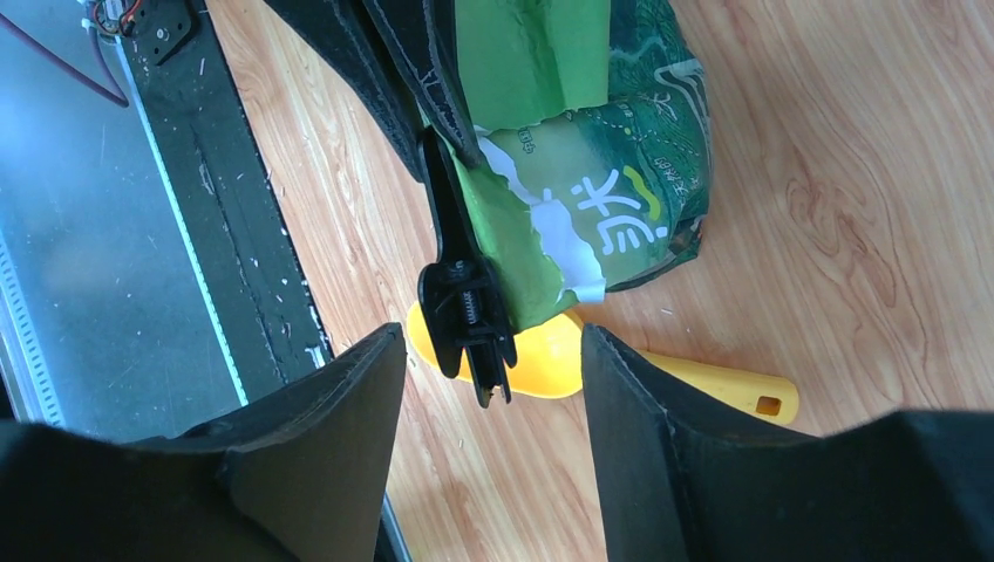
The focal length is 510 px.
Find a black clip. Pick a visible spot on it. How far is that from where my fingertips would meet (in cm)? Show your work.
Where the fingertips would meet: pixel (471, 339), depth ≈ 14.9 cm
Black clip: pixel (461, 295), depth ≈ 14.4 cm
Forward = object depth - fingertip depth = 14.4 - 14.9 = -0.5 cm
Right of the fingertips ≈ -0.3 cm
Down from the fingertips ≈ -1.3 cm
Distance = √(forward² + right² + down²) = √((-0.5)² + (-0.3)² + (-1.3)²) = 1.4 cm
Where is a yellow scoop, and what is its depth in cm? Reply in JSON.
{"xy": [543, 377], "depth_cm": 31.6}
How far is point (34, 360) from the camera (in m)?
0.651
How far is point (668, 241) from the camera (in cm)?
18.0
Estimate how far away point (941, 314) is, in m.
0.252
